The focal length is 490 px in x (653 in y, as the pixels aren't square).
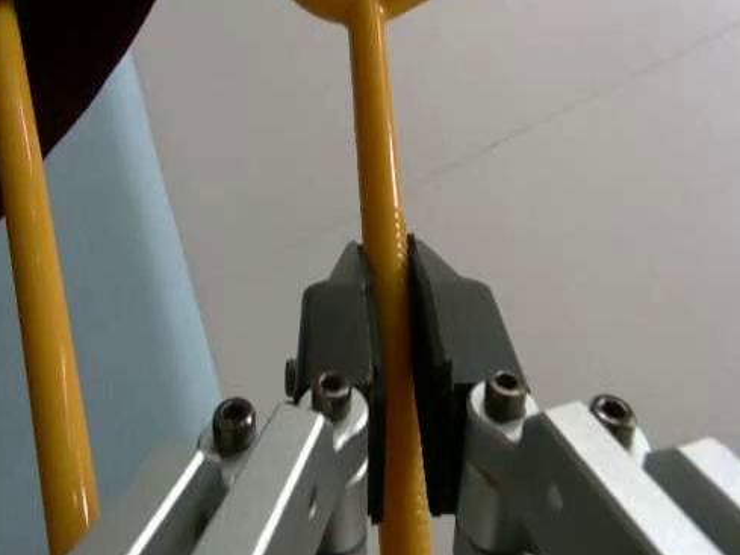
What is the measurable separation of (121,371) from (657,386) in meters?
0.755

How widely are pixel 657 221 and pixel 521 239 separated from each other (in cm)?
23.8

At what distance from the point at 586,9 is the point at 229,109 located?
27.25 inches

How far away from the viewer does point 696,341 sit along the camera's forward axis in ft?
2.613

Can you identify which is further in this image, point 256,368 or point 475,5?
point 475,5

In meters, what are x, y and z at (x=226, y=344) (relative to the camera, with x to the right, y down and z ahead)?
(-0.216, 0.074, 0.724)

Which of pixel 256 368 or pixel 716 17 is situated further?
pixel 716 17

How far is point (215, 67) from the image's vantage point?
866mm

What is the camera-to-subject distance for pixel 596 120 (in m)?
0.901

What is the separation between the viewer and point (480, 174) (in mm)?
852

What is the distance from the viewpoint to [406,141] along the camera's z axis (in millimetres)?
851

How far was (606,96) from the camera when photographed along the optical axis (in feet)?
3.007

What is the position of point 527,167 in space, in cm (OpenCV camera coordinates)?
(26.8, -14.2, 86.3)

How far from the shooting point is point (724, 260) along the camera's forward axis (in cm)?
84.1

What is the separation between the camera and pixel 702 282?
2.714ft

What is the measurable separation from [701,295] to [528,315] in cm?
28.8
